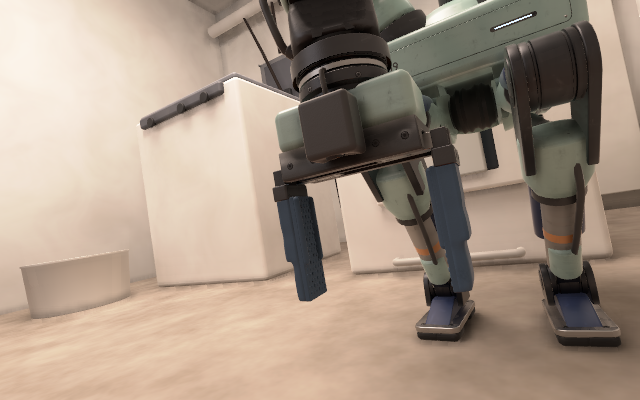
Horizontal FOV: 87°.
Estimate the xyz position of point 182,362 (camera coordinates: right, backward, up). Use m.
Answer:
(-0.267, -0.659, -0.315)

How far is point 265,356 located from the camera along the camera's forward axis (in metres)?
0.619

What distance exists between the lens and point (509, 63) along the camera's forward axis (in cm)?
37.3

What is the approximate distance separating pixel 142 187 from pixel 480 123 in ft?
8.573

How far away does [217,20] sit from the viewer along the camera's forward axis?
3.703m

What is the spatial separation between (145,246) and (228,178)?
1.442 metres

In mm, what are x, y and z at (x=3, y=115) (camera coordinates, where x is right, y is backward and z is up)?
(-1866, -2004, 498)

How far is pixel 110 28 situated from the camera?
2665mm

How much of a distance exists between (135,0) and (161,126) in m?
1.844

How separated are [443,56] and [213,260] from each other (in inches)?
54.99

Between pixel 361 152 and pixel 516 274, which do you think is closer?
pixel 361 152

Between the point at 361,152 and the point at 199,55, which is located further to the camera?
the point at 199,55

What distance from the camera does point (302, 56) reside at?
0.705 ft

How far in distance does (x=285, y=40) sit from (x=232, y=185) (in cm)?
223.3

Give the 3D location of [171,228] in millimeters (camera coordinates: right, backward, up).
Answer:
(-791, -1809, -152)

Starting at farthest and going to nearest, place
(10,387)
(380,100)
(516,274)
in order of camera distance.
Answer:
1. (516,274)
2. (10,387)
3. (380,100)

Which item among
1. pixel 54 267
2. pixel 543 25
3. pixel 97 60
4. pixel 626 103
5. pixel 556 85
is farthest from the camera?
pixel 97 60

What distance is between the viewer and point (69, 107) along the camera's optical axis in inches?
91.18

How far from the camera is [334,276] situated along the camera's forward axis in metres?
1.337

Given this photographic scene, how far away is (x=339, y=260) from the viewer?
179.7 centimetres

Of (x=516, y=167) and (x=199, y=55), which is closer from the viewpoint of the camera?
(x=516, y=167)

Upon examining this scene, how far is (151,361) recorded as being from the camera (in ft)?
2.278

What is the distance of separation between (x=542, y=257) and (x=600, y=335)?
586 mm
